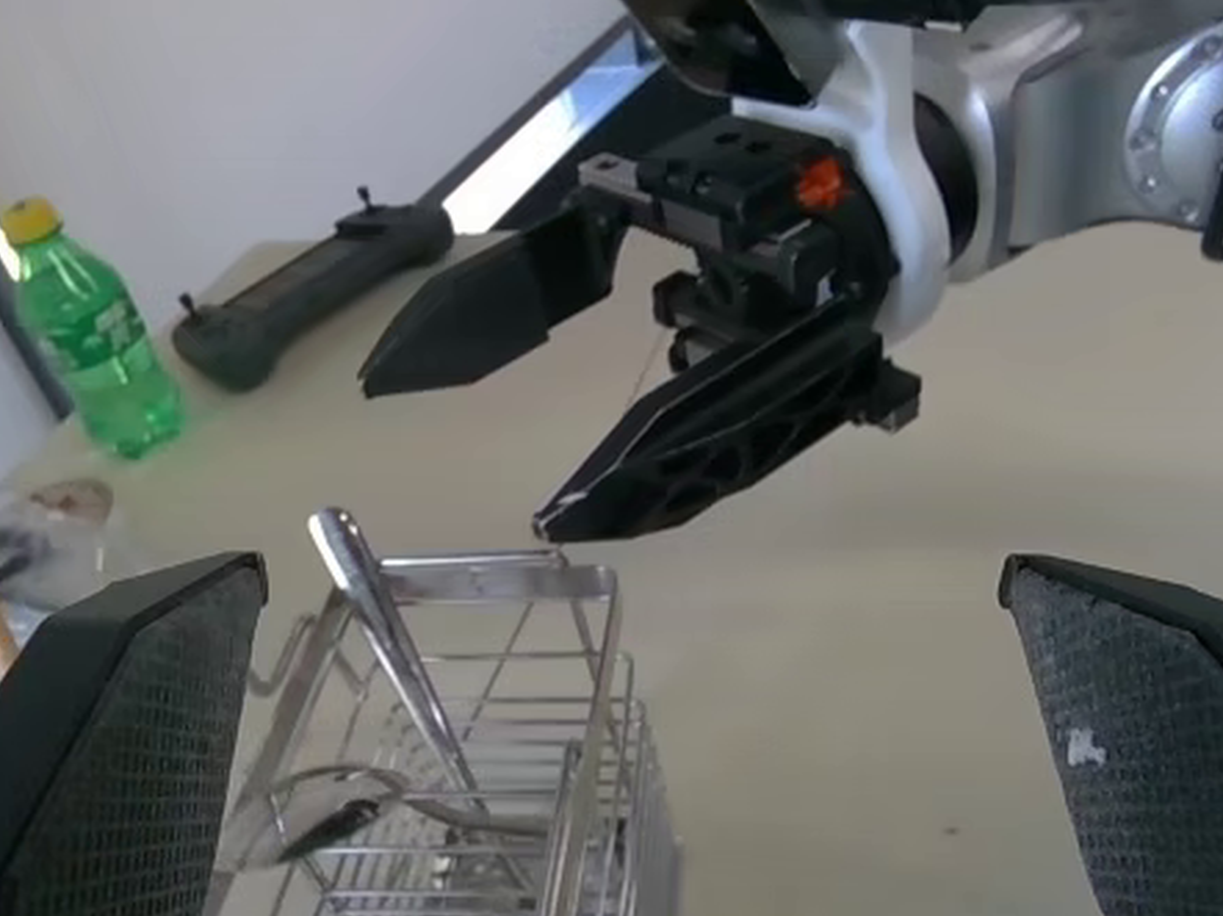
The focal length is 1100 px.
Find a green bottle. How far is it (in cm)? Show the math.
Position in the image: (76, 308)
Edges: (16, 206), (157, 445)
Size in the image = sqrt((157 - 16)^2 + (445 - 206)^2) = 277 px
Physical size ≈ 15.6 cm
Depth = focal length * physical size / size in the image = 1100 * 15.6 / 277 = 61.9 cm
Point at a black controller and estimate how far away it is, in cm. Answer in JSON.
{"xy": [231, 339], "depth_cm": 70.3}
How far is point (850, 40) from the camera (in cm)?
21.6
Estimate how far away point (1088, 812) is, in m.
0.092
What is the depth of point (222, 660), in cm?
9.2
